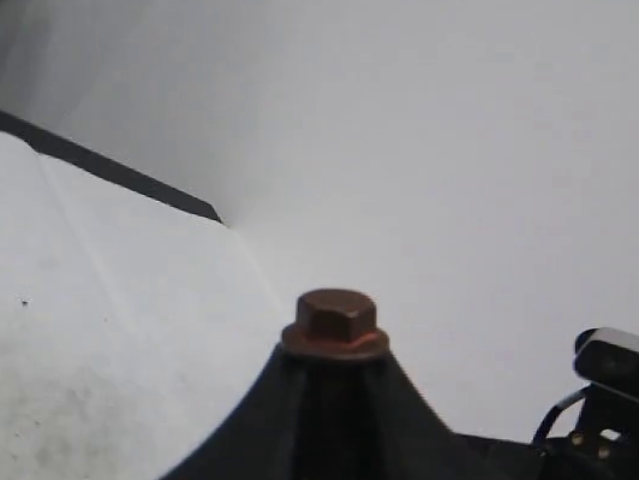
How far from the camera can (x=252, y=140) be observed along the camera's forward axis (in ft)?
3.03

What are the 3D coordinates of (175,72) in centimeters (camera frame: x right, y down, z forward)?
(-24.3, -28.3, 100.3)

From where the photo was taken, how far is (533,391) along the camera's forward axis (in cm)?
71.0

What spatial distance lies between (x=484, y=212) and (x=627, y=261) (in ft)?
0.56

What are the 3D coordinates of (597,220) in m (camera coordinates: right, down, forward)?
(0.324, -0.023, 0.694)

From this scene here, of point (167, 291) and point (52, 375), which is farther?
point (167, 291)

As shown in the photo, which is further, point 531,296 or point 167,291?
point 531,296

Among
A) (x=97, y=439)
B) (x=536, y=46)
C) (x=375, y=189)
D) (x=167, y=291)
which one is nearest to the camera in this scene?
(x=97, y=439)

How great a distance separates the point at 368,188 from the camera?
0.83m

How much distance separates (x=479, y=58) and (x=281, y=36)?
0.31m

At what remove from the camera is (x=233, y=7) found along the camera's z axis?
94.4 cm

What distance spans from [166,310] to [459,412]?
383 millimetres

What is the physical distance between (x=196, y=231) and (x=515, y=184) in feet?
1.41

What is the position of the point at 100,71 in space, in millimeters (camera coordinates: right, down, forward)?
(-401, -309, 1091)

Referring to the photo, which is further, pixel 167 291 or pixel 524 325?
pixel 524 325

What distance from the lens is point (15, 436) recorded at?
350 mm

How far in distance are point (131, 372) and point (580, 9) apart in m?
0.64

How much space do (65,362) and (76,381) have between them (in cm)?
1.7

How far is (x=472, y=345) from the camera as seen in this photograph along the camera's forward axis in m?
0.75

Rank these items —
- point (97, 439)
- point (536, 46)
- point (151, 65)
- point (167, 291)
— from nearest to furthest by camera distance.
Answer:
1. point (97, 439)
2. point (167, 291)
3. point (536, 46)
4. point (151, 65)

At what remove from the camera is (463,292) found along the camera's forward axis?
76.2 cm

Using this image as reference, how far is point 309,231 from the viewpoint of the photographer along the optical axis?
2.858 ft

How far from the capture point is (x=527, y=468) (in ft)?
0.84
